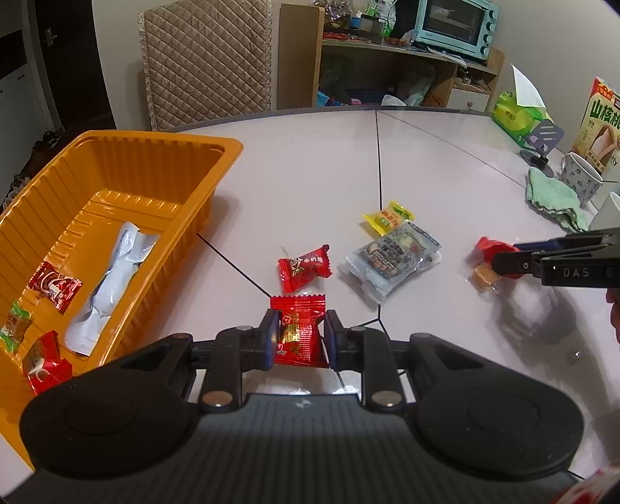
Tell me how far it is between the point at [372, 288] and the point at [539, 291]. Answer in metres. 0.201 m.
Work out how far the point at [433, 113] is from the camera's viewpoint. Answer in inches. 19.1 in.
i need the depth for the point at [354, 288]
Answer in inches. 8.7 in.
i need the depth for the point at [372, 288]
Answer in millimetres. 201 mm.
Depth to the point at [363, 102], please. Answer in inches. 41.0 in.
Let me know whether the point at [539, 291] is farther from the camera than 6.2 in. Yep.
